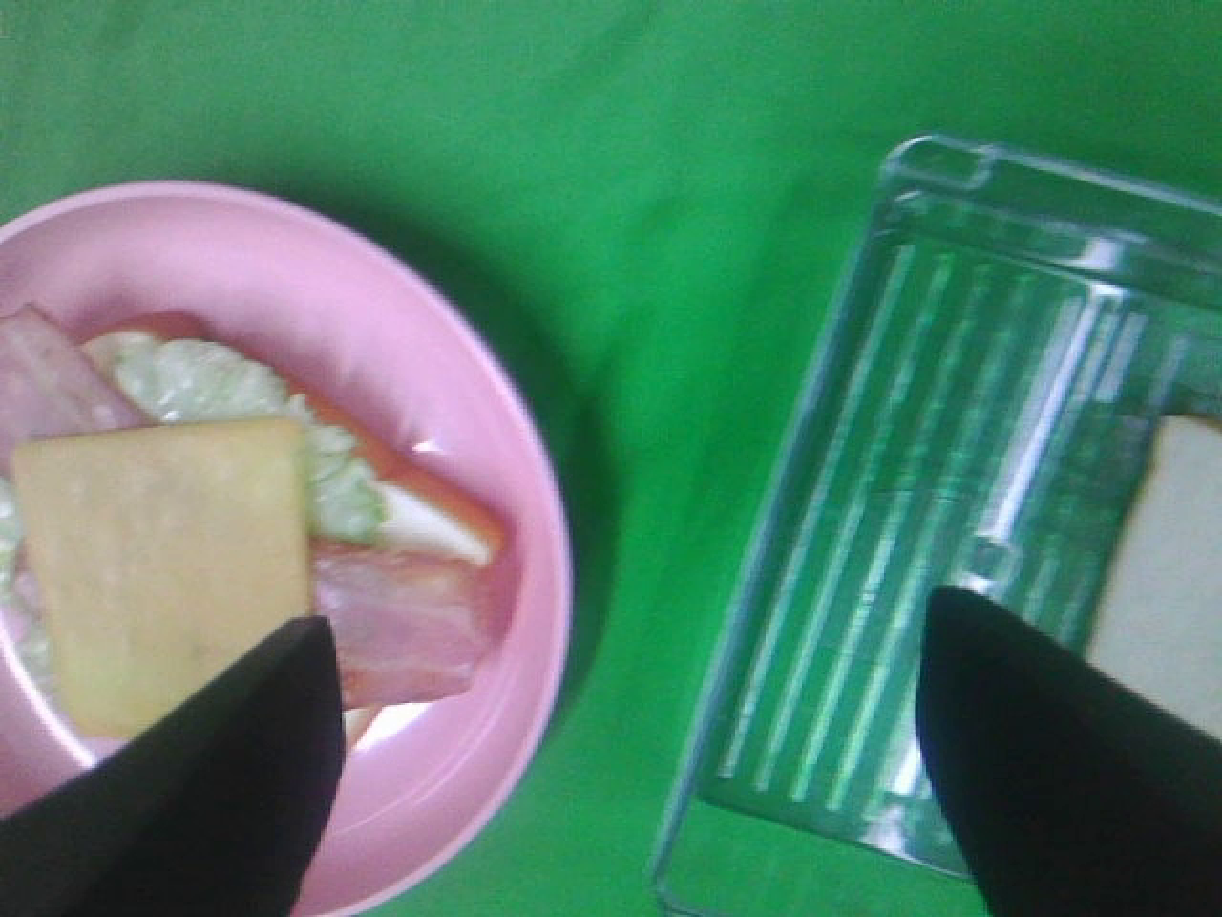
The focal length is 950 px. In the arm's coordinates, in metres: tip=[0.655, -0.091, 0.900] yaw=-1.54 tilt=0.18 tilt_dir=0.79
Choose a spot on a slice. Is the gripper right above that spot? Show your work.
Slice: pixel (167, 539)
Going straight down, the gripper lands at: (668, 406)
Gap right in the picture ≈ -0.133 m
Gap up in the picture ≈ -0.034 m
Picture right, in the arm's axes = (cos(yaw), sin(yaw)) = (cos(-1.54), sin(-1.54)) = (0.031, -1.000)
Picture up, in the arm's axes = (-sin(yaw), cos(yaw)) = (1.000, 0.031)
Move = gap right · picture right + gap up · picture up = -0.133 · (0.031, -1.000) + (-0.034) · (1.000, 0.031) = (-0.038, 0.132) m
Target = tip + move = (0.655, -0.091) + (-0.038, 0.132) = (0.617, 0.041) m
Length of the move = √((-0.038)² + 0.132²) = 0.137 m
Lined up (within 0.02 m)? 0.137 ≥ 0.02, so no
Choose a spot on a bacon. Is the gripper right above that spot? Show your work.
Bacon: pixel (52, 392)
Going straight down, the gripper lands at: (668, 406)
Gap right in the picture ≈ -0.164 m
Gap up in the picture ≈ 0.005 m
Picture right, in the arm's axes = (cos(yaw), sin(yaw)) = (cos(-1.54), sin(-1.54)) = (0.031, -1.000)
Picture up, in the arm's axes = (-sin(yaw), cos(yaw)) = (1.000, 0.031)
Move = gap right · picture right + gap up · picture up = -0.164 · (0.031, -1.000) + 0.005 · (1.000, 0.031) = (0.000, 0.164) m
Target = tip + move = (0.655, -0.091) + (0.000, 0.164) = (0.655, 0.073) m
Length of the move = √(0.000² + 0.164²) = 0.164 m
Lined up (within 0.02 m)? 0.164 ≥ 0.02, so no
